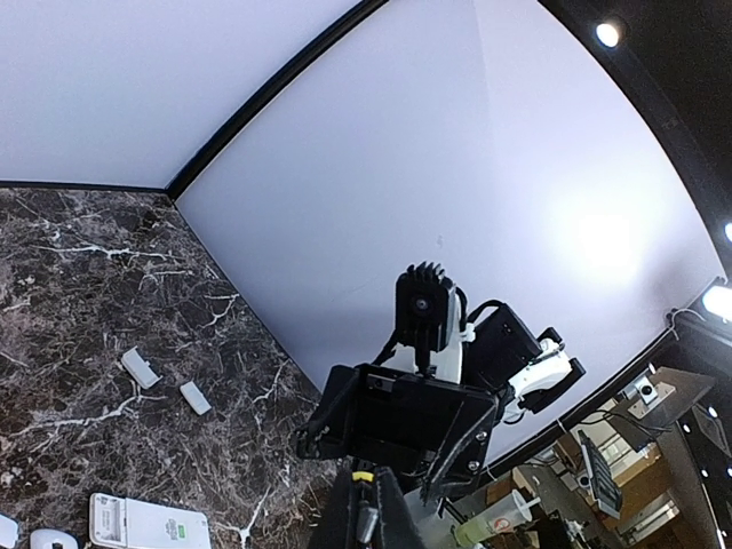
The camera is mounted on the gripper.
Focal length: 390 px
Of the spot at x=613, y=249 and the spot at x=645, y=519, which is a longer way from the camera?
spot at x=645, y=519
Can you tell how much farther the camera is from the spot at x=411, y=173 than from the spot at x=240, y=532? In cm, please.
38.5
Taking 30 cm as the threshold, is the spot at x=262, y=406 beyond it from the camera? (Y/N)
Y.
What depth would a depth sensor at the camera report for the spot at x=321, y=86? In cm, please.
80.4
